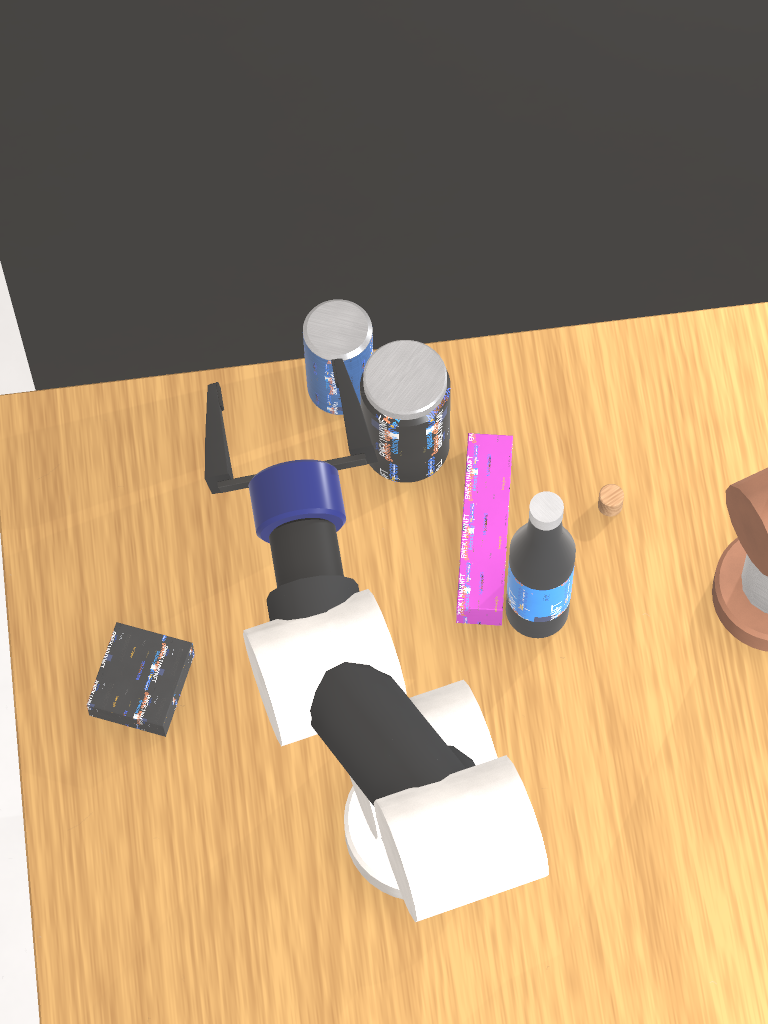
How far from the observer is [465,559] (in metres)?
2.676

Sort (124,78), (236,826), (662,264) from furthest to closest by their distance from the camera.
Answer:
1. (662,264)
2. (124,78)
3. (236,826)

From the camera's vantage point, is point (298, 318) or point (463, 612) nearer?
point (463, 612)

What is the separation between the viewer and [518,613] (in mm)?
2646

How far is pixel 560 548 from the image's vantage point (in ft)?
8.323

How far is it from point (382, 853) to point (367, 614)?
25.7 cm

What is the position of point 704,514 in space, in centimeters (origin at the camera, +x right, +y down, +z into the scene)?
(30.8, 0.2, 273.5)

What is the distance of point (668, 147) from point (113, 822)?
1.089m

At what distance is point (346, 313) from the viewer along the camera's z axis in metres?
2.693

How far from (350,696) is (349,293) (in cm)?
112.4

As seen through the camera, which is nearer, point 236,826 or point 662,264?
point 236,826

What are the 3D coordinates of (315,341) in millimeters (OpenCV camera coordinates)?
(-65, -161, 2681)

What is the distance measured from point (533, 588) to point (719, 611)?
8.09 inches

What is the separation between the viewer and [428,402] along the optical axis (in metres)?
2.623

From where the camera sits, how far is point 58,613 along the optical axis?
106.31 inches

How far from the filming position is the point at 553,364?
9.202 ft

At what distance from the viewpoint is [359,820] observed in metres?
2.573
